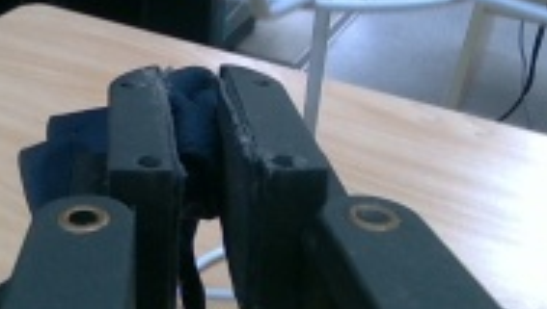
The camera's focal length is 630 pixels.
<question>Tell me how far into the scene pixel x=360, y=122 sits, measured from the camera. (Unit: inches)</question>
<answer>19.6 in</answer>
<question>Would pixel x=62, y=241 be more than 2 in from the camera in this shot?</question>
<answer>yep</answer>
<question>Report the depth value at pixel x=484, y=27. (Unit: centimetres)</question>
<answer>155.9 cm</answer>
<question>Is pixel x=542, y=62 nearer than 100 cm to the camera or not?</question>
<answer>nope</answer>
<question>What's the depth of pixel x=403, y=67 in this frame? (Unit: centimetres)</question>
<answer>192.9 cm</answer>
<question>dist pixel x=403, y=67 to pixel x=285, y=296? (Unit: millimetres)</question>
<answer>1898 mm</answer>
